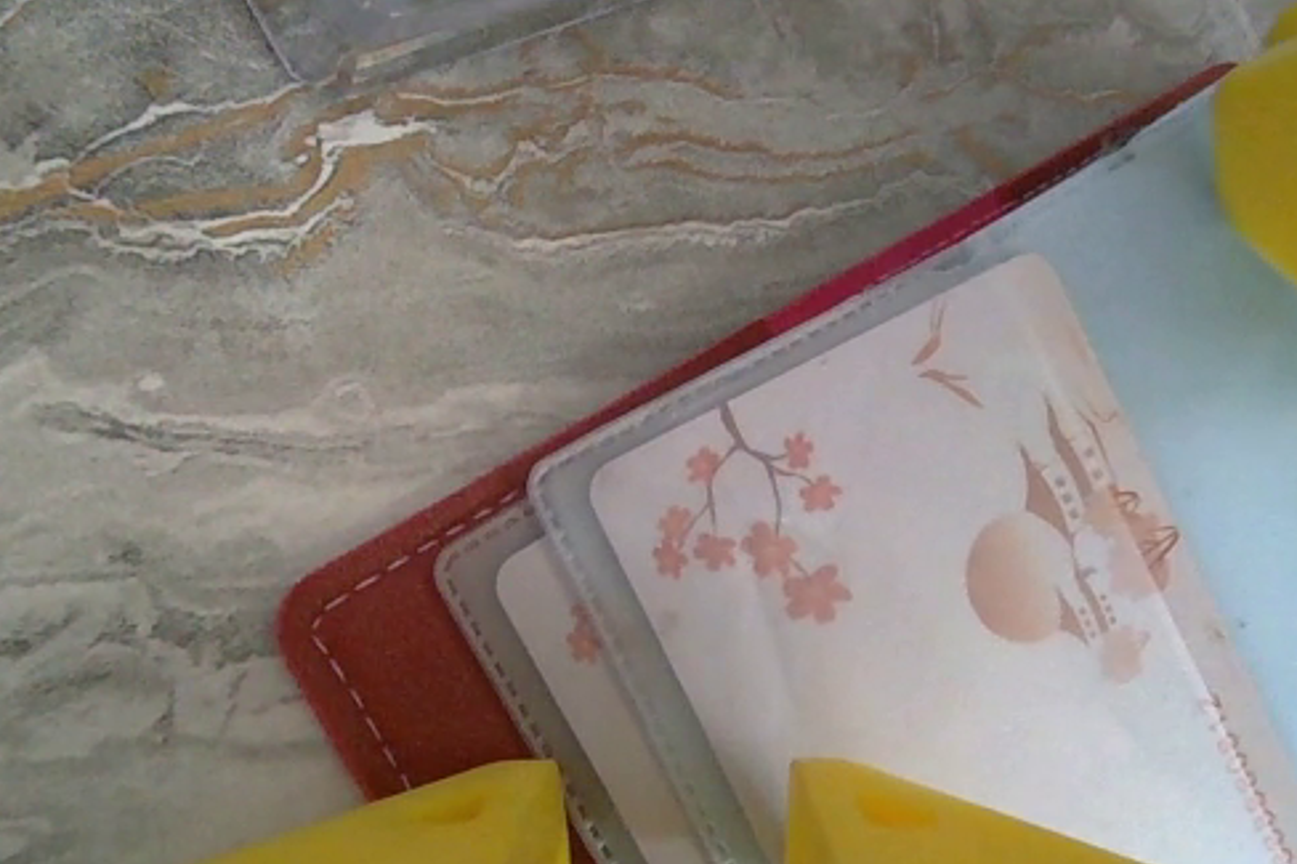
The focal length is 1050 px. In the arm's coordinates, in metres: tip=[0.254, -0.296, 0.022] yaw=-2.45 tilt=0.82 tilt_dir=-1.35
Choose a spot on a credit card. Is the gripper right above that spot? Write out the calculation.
Credit card: pixel (934, 583)
Going straight down, the gripper lands at: (653, 813)
Gap right in the image ≈ 0.026 m
Gap up in the image ≈ 0.021 m
Image right, in the arm's axes = (cos(yaw), sin(yaw)) = (cos(-2.45), sin(-2.45)) = (-0.770, -0.638)
Image up, in the arm's axes = (-sin(yaw), cos(yaw)) = (0.638, -0.770)
Move = gap right × image right + gap up × image up = 0.026 × (-0.770, -0.638) + 0.021 × (0.638, -0.770) = (-0.007, -0.033) m
Target = tip + move = (0.254, -0.296) + (-0.007, -0.033) = (0.247, -0.329) m
Distance to move = √((-0.007)² + (-0.033)²) = 0.034 m
Lined up (within 0.02 m)? 0.034 ≥ 0.02, so no
